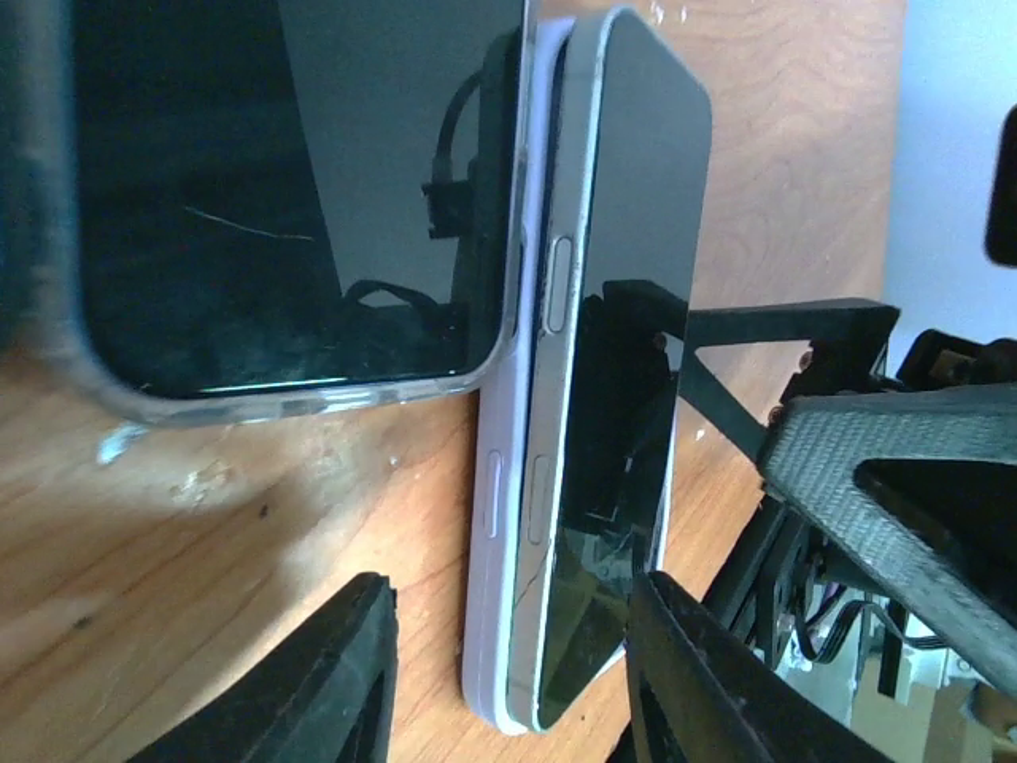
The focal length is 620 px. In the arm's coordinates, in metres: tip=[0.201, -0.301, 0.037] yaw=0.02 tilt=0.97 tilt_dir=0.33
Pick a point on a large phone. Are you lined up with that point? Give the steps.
Large phone: at (283, 186)
Spot straight below the gripper: (377, 558)
Error right in the image ≈ -0.022 m
Error up in the image ≈ 0.062 m
Image right, in the arm's axes = (cos(yaw), sin(yaw)) = (cos(0.02), sin(0.02)) = (1.000, 0.020)
Image up, in the arm's axes = (-sin(yaw), cos(yaw)) = (-0.020, 1.000)
Move = error right × image right + error up × image up = -0.022 × (1.000, 0.020) + 0.062 × (-0.020, 1.000) = (-0.023, 0.062) m
Target = tip + move = (0.201, -0.301) + (-0.023, 0.062) = (0.178, -0.239) m
Distance to move = √((-0.023)² + 0.062²) = 0.066 m
Lined up (within 0.02 m)? 0.066 ≥ 0.02, so no
